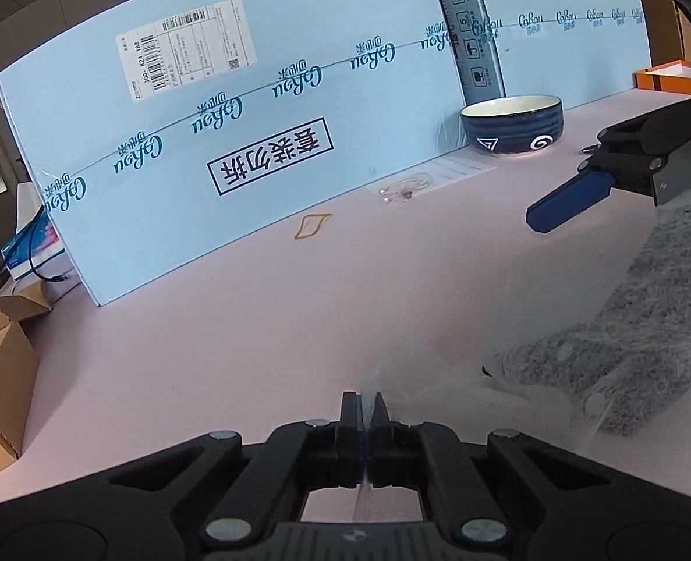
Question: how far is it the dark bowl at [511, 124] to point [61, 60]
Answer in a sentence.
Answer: The straight-line distance between the dark bowl at [511, 124] and point [61, 60] is 44 centimeters.

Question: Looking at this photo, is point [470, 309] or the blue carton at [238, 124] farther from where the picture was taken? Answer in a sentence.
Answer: Checking point [470, 309] against the blue carton at [238, 124], the farther from the camera turns out to be the blue carton at [238, 124].

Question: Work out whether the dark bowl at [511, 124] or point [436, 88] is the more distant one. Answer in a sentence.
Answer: Given the dark bowl at [511, 124] and point [436, 88], the farther one from the lens is point [436, 88].

